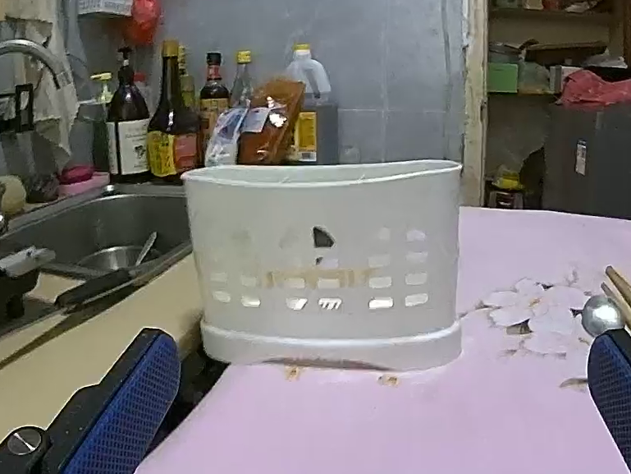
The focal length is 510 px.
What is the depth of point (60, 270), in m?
0.437
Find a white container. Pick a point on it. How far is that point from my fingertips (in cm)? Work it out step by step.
Where the fingertips would meet: at (377, 323), depth ≈ 13.1 cm
White container: at (327, 262), depth ≈ 30.7 cm
Forward = object depth − fingertip depth = 30.7 − 13.1 = 17.6 cm
Right of the fingertips ≈ -3.1 cm
Down from the fingertips ≈ 0.9 cm
Distance = √(forward² + right² + down²) = √(17.6² + (-3.1)² + 0.9²) = 17.9 cm
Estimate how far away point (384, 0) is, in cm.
96.6
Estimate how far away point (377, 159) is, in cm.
103.5
